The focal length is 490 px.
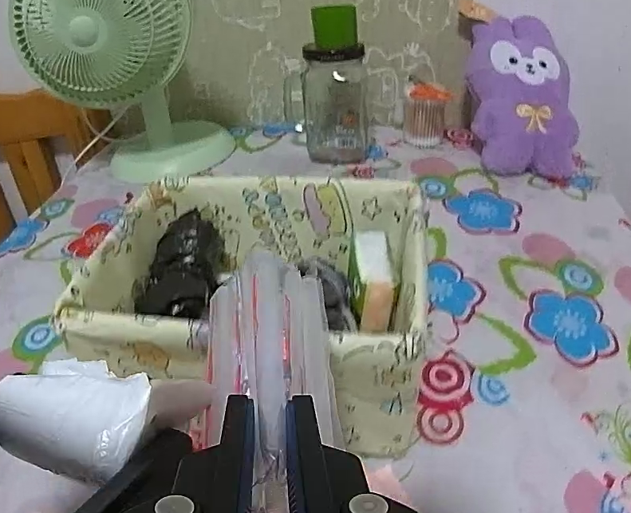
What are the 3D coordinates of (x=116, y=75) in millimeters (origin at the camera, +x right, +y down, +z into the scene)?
(-207, -196, 468)

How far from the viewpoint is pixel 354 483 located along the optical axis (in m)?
0.086

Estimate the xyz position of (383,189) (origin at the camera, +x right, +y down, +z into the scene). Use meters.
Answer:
(0.046, -0.045, 0.329)

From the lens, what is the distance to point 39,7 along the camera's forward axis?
16.25 inches

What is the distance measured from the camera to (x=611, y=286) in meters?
0.376

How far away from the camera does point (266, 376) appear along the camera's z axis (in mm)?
131

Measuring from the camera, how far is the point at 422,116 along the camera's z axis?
0.592 m

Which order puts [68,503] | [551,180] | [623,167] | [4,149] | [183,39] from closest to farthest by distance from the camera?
[68,503] < [183,39] < [551,180] < [623,167] < [4,149]

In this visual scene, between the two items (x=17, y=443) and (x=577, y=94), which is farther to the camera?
(x=577, y=94)

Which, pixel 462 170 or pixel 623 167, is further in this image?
pixel 623 167

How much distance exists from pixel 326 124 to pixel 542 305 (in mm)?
312

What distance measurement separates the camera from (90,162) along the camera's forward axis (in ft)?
2.171

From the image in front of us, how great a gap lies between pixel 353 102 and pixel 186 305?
34.5 centimetres

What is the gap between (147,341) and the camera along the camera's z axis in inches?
8.91

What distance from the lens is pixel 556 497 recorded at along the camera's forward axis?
0.757 ft

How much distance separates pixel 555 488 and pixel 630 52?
24.47 inches

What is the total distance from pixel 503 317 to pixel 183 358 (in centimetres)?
24.2
